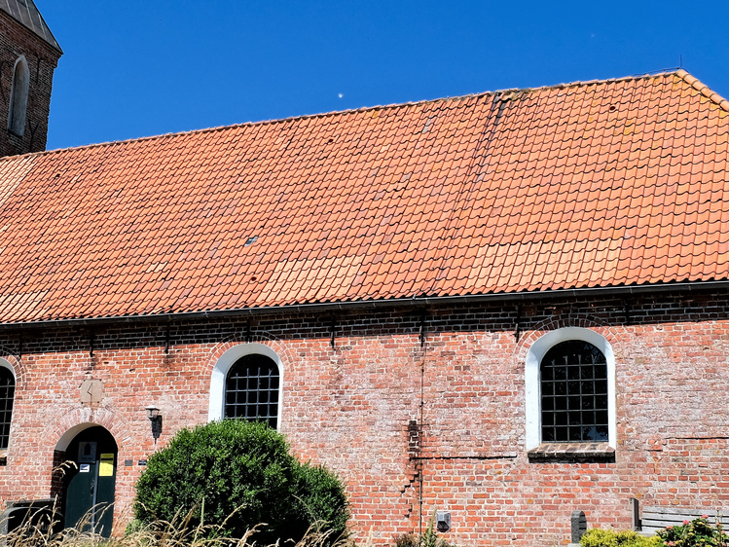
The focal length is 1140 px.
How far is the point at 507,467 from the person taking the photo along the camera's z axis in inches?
606

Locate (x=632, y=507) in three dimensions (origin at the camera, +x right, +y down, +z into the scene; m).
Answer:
(3.32, 2.91, 14.66)

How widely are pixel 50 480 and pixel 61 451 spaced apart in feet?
1.60

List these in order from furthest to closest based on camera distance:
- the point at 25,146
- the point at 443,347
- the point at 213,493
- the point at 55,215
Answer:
the point at 25,146, the point at 55,215, the point at 443,347, the point at 213,493

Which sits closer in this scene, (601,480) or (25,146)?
(601,480)

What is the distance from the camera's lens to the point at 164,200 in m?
20.5

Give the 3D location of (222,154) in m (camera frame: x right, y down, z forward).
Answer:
(-2.71, -2.27, 21.43)

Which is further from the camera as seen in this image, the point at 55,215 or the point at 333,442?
the point at 55,215

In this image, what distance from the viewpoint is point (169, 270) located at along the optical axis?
60.5 feet

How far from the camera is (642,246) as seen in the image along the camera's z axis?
617 inches

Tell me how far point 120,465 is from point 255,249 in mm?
3985

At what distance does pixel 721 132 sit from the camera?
17.4 meters

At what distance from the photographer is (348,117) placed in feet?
69.2

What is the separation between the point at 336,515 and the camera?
14.9 m

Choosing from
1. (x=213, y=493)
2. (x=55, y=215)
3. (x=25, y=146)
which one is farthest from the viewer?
(x=25, y=146)

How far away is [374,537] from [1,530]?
8451 mm

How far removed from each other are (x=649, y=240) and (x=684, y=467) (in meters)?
3.08

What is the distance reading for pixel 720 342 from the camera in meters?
14.8

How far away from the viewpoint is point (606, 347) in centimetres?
1537

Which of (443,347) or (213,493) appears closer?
(213,493)

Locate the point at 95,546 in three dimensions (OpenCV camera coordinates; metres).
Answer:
(-1.57, 1.59, 6.63)

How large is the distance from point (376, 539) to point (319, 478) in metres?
1.56

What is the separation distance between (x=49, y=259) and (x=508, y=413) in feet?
29.0
